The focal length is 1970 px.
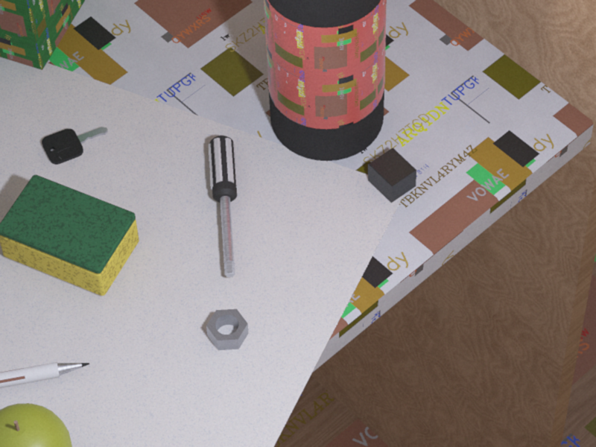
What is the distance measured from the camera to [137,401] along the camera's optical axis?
1.384 metres

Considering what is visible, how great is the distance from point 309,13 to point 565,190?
34.7 cm

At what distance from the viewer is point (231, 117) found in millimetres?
1528

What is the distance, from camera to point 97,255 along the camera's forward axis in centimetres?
141.2

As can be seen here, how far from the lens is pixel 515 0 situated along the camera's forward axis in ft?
4.921

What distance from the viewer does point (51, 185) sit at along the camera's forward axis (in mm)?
1449

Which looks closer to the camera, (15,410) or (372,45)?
(15,410)

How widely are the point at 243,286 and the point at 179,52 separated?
22.9cm

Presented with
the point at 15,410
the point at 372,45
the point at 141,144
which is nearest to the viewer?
the point at 15,410

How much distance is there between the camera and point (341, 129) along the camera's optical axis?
57.89 inches

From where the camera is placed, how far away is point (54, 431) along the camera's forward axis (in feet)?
4.306

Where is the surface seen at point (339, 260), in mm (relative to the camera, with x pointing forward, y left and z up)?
(1448, -30, -27)

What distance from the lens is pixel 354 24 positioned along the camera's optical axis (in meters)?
1.379

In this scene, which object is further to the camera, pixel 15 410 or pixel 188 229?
pixel 188 229

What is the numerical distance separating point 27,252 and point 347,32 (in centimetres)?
28.3

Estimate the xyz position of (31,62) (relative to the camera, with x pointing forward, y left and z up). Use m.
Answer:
(1.554, 0.210, 0.127)

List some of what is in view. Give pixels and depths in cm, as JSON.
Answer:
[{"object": "screwdriver", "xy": [224, 191], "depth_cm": 146.5}, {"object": "block", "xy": [392, 175], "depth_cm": 146.4}]

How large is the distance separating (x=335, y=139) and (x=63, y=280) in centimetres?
22.8
